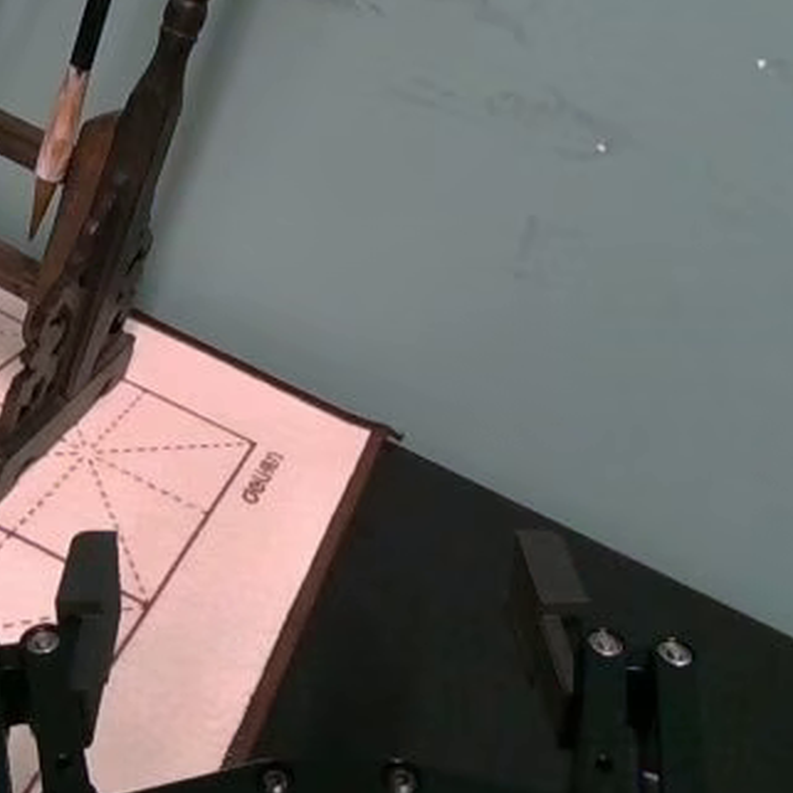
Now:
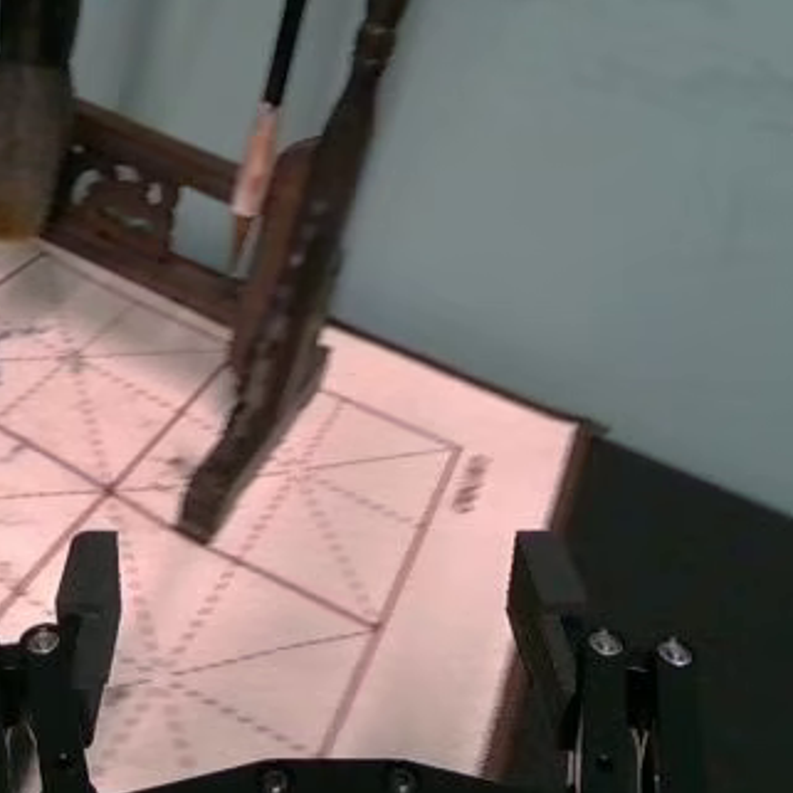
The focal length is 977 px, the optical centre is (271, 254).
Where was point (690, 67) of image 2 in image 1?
[493, 90]
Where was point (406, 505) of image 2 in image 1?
[194, 492]
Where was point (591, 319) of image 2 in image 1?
[393, 329]
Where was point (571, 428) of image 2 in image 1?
[368, 433]
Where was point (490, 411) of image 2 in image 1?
[290, 412]
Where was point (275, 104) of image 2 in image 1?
[82, 70]
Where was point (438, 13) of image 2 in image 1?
[265, 18]
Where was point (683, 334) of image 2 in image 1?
[476, 348]
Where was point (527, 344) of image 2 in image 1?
[332, 351]
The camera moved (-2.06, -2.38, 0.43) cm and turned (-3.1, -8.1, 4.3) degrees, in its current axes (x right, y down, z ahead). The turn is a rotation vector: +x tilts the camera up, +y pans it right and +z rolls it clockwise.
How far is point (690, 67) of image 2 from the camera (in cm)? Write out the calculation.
In image 1: (493, 90)
Lens distortion: small
Without the rotation = (493, 90) rotated by (3.1, 8.1, -4.3) degrees = (632, 4)
Disparity in y = 4 - 67 = -63 px
Pixels from centre = 4 - 254 = -250 px
Depth = (focal length * move down - pixels from centre * move ahead) / disparity = (977 * (-2.38) - (-250) * 0.43) / (-63) = (-2325.26 - (-107.5)) / (-63) = -2217.76 / (-63) = 35.2 cm
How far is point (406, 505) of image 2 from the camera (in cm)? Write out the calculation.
In image 1: (194, 492)
Lens distortion: small
Without the rotation = (194, 492) rotated by (3.1, 8.1, -4.3) degrees = (348, 437)
Disparity in y = 437 - 505 = -68 px
Pixels from centre = 437 - 254 = 183 px
Depth = (focal length * move down - pixels from centre * move ahead) / disparity = (977 * (-2.38) - 183 * 0.43) / (-68) = (-2325.26 - 78.69) / (-68) = -2403.95 / (-68) = 35.4 cm
